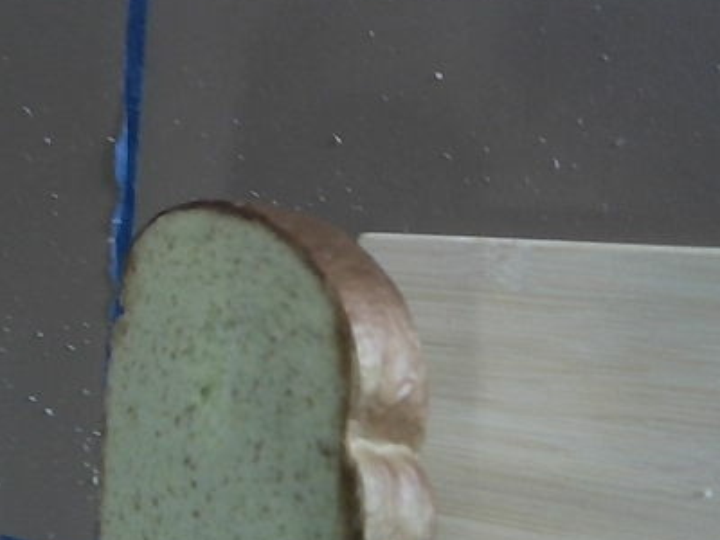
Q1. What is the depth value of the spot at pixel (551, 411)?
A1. Approximately 28.0 centimeters.

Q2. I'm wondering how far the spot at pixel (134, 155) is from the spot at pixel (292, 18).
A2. About 8.9 centimeters.

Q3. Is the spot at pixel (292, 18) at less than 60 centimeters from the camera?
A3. Yes

